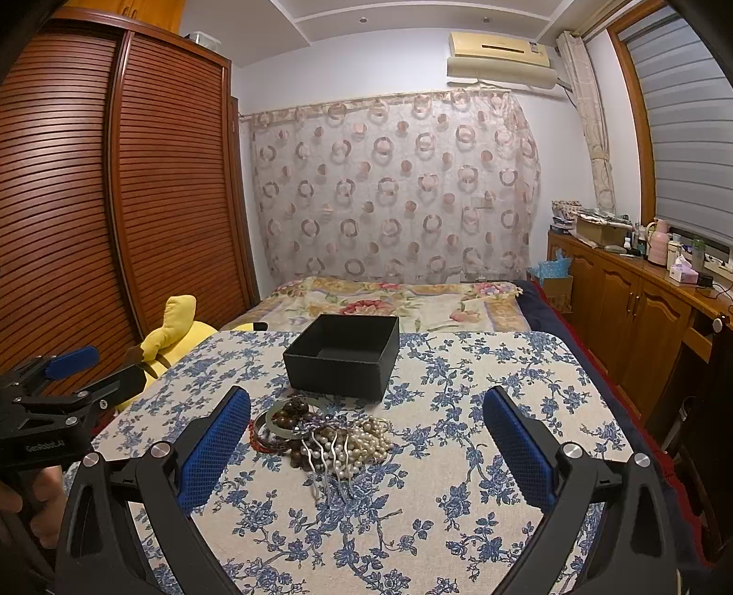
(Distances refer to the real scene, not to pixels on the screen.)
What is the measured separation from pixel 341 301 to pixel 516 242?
58.14 inches

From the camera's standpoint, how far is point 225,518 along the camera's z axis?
178 mm

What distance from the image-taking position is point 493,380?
0.34 metres

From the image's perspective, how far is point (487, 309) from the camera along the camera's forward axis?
120.4 centimetres

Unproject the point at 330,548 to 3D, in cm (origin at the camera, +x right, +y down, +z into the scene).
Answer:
(-2.8, 19.6, 15.9)

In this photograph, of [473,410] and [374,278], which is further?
[374,278]

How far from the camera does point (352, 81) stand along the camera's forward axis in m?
1.81

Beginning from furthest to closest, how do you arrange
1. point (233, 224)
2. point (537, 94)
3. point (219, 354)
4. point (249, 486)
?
point (537, 94), point (233, 224), point (219, 354), point (249, 486)

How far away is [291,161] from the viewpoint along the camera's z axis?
2.10 m

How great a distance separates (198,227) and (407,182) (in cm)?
152.5

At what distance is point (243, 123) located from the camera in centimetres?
202.1

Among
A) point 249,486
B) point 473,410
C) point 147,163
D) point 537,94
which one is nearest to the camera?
point 249,486

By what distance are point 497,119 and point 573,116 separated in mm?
743

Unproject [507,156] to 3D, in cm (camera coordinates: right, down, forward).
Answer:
(106.0, -108.3, 179.8)

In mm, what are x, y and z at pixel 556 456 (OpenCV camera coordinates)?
(55, 45, 60)

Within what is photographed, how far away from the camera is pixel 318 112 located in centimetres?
193.2

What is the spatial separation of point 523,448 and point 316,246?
7.668 feet

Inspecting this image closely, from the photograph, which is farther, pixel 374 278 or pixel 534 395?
pixel 374 278

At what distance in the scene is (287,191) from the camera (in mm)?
2190

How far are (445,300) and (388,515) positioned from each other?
1233 millimetres

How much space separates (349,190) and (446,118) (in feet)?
3.12

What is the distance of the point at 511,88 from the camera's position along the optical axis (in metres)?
1.60
